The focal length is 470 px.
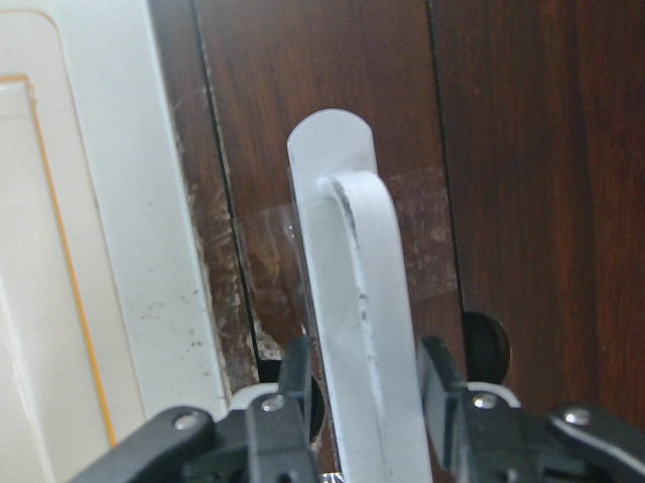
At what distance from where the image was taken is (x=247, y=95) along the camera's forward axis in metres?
0.155

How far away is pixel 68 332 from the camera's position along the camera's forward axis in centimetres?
15.5

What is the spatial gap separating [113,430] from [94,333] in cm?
3.5

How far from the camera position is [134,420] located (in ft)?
0.534

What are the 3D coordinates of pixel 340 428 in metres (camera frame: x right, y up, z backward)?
(0.003, -0.067, -0.166)

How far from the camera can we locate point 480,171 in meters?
0.180

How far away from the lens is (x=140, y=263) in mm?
157

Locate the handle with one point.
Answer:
(359, 303)

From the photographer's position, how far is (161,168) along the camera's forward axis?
0.508 ft

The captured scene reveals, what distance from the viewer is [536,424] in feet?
0.345

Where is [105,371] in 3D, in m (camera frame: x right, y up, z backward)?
(-0.076, -0.045, -0.159)

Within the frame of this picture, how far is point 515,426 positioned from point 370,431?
0.247 ft

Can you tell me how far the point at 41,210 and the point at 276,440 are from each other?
0.360 ft

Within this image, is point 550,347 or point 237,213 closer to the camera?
point 237,213

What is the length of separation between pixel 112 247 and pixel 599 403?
208 millimetres

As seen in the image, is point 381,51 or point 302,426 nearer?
point 302,426

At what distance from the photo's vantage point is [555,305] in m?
0.195
